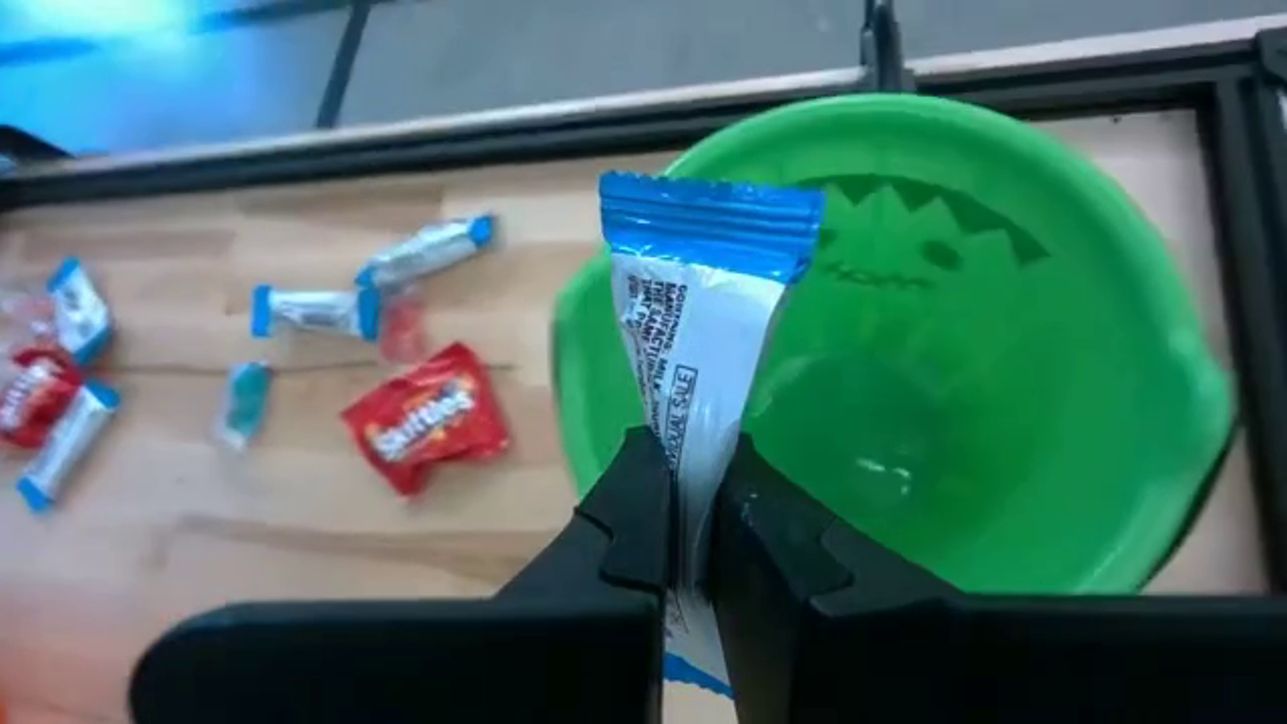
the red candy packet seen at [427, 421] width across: 0.076 metres.
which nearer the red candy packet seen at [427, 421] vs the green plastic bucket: The green plastic bucket.
